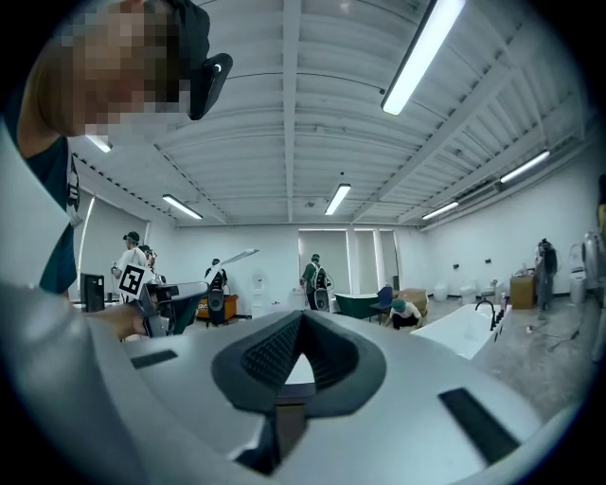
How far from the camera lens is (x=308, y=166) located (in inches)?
81.10

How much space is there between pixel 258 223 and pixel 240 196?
1.191 metres

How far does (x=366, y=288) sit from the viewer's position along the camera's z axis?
4035mm

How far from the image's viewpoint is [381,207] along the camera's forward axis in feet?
11.804

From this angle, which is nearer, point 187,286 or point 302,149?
point 187,286

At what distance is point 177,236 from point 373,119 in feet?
18.273

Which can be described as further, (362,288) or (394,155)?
(362,288)

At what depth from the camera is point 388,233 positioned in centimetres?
449.6

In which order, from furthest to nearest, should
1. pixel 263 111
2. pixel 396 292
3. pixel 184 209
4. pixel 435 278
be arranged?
pixel 435 278 → pixel 396 292 → pixel 184 209 → pixel 263 111

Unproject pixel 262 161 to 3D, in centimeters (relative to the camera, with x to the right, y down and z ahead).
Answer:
(-58.7, -115.6, 190.0)

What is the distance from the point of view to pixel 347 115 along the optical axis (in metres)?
1.220

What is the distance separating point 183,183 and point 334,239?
3.961 meters

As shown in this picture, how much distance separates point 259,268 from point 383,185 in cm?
358.4

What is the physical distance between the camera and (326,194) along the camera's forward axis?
9.538 ft

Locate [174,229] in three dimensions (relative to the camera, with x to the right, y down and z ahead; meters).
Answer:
(-4.120, -0.353, 3.703)

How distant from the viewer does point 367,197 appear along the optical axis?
304.2cm

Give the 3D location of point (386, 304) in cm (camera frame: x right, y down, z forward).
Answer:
(185.0, 141.1, 275.7)

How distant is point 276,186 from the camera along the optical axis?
2.546m

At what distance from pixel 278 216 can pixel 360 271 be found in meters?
2.911

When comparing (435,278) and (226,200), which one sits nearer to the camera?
(226,200)

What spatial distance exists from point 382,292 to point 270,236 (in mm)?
3255

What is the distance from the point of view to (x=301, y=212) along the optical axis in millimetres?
3803

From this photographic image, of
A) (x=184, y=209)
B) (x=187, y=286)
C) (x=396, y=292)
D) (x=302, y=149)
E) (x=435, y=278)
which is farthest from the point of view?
(x=435, y=278)
